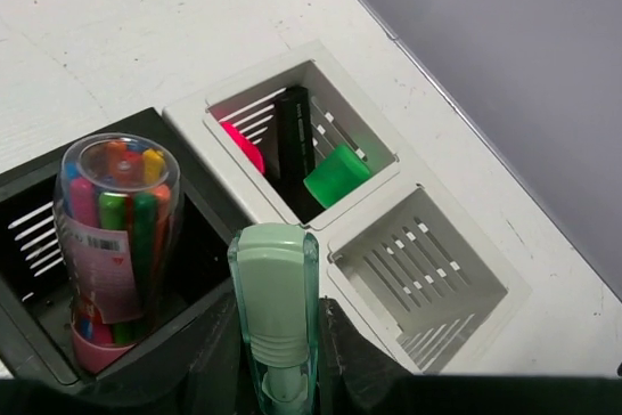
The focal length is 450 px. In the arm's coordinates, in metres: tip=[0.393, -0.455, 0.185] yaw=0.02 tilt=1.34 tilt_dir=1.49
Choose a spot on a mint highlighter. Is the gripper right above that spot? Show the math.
Mint highlighter: pixel (272, 257)
Where the gripper would land: (279, 306)
Gap right in the image ≈ -0.012 m
Gap up in the image ≈ 0.004 m
Image right, in the arm's axes = (cos(yaw), sin(yaw)) = (cos(0.02), sin(0.02)) = (1.000, 0.020)
Image up, in the arm's axes = (-sin(yaw), cos(yaw)) = (-0.020, 1.000)
Move = gap right × image right + gap up × image up = -0.012 × (1.000, 0.020) + 0.004 × (-0.020, 1.000) = (-0.012, 0.004) m
Target = tip + move = (0.393, -0.455) + (-0.012, 0.004) = (0.381, -0.451) m
Distance to move = √((-0.012)² + 0.004²) = 0.013 m
Lined up (within 0.02 m)? 0.013 < 0.02, so yes
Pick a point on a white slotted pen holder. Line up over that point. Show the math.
White slotted pen holder: pixel (411, 269)
Where the gripper would land: (279, 306)
Gap right in the image ≈ 0.119 m
Gap up in the image ≈ 0.065 m
Image right, in the arm's axes = (cos(yaw), sin(yaw)) = (cos(0.02), sin(0.02)) = (1.000, 0.020)
Image up, in the arm's axes = (-sin(yaw), cos(yaw)) = (-0.020, 1.000)
Move = gap right × image right + gap up × image up = 0.119 × (1.000, 0.020) + 0.065 × (-0.020, 1.000) = (0.118, 0.067) m
Target = tip + move = (0.393, -0.455) + (0.118, 0.067) = (0.511, -0.388) m
Distance to move = √(0.118² + 0.067²) = 0.136 m
Lined up before moving (within 0.02 m)? 0.136 ≥ 0.02, so no
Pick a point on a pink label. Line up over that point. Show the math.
Pink label: pixel (100, 258)
Where the gripper would land: (279, 306)
Gap right in the image ≈ -0.060 m
Gap up in the image ≈ 0.023 m
Image right, in the arm's axes = (cos(yaw), sin(yaw)) = (cos(0.02), sin(0.02)) = (1.000, 0.020)
Image up, in the arm's axes = (-sin(yaw), cos(yaw)) = (-0.020, 1.000)
Move = gap right × image right + gap up × image up = -0.060 × (1.000, 0.020) + 0.023 × (-0.020, 1.000) = (-0.060, 0.022) m
Target = tip + move = (0.393, -0.455) + (-0.060, 0.022) = (0.333, -0.433) m
Distance to move = √((-0.060)² + 0.022²) = 0.064 m
Lined up before moving (within 0.02 m)? 0.064 ≥ 0.02, so no
